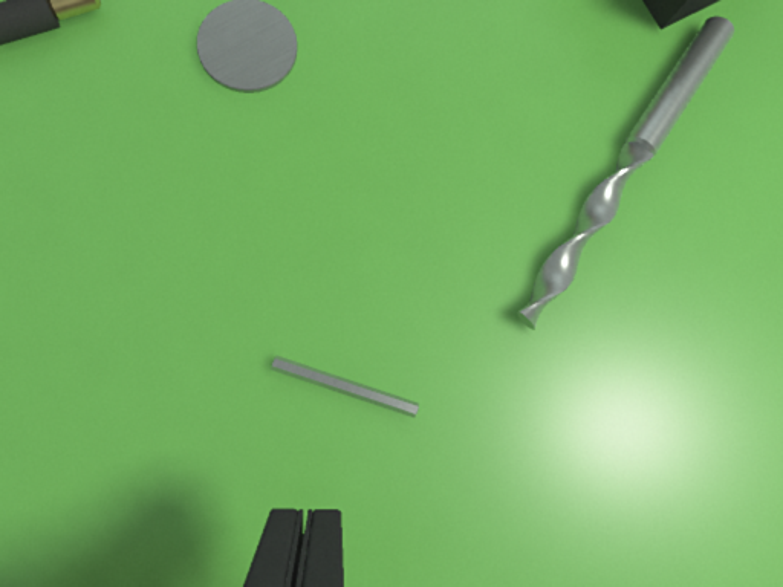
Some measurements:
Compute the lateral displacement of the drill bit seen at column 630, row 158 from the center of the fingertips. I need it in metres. Right: 0.073 m.
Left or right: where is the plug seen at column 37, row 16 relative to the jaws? Left.
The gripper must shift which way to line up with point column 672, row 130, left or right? Right.
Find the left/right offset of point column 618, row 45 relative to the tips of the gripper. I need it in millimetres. Right: 74 mm.
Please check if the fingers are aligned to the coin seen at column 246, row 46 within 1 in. No.
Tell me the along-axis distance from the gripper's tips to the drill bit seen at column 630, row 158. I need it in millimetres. Approximately 84 mm.
